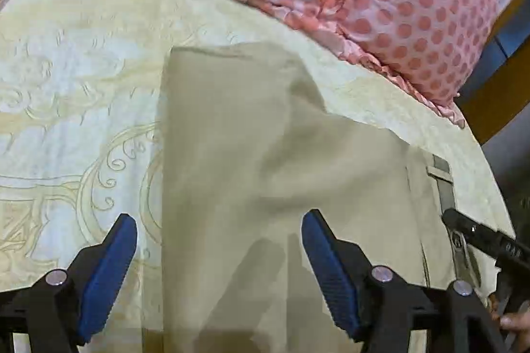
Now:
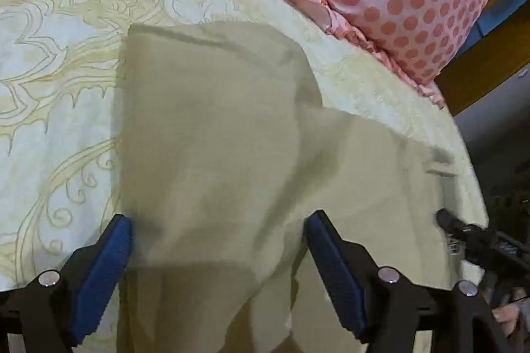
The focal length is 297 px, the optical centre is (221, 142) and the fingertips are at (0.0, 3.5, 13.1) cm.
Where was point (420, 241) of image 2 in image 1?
[423, 242]
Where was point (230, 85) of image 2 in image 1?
[245, 92]
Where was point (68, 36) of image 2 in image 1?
[125, 53]
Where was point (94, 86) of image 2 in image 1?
[145, 87]
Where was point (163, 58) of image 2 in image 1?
[195, 68]
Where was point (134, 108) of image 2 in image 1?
[174, 102]
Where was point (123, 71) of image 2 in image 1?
[166, 78]
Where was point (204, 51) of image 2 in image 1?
[226, 62]
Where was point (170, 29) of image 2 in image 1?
[202, 48]
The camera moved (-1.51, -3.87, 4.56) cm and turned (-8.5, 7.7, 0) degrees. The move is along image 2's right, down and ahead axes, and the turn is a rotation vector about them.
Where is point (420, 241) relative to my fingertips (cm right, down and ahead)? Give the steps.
In image 1: (423, 242)
Lens distortion: noticeable, but triangulation still works here
Corrected for the turn = (423, 242) rotated by (8.5, -7.7, 0) degrees = (363, 189)
Shift in x = 363 − 420 = -57 px
Pixels from centre = 363 − 221 = 142 px
Depth = (focal length × move right − pixels from centre × move ahead) / shift = (297 × (-1.51) − 142 × 4.56) / (-57) = (-448.47 − 647.52) / (-57) = -1095.99 / (-57) = 19.2 cm
Right of the camera ≈ 16.2 cm
Down from the camera ≈ 8.2 cm
From the fingertips = (right, down, depth) − fingertips = (16.2, 8.2, 19.2) − (0.0, 3.5, 13.1) = (16.2, 4.7, 6.1) cm
Is that point where the fingertips would close? no
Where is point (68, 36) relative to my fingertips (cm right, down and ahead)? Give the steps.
In image 1: (125, 53)
Lens distortion: too large to triangulate
Estimated depth ≈ 14.5 cm
Right of the camera ≈ -8.7 cm
Down from the camera ≈ -6.0 cm
From the fingertips = (right, down, depth) − fingertips = (-8.7, -6.0, 14.5) − (0.0, 3.5, 13.1) = (-8.7, -9.5, 1.4) cm
Is that point where the fingertips would close? no
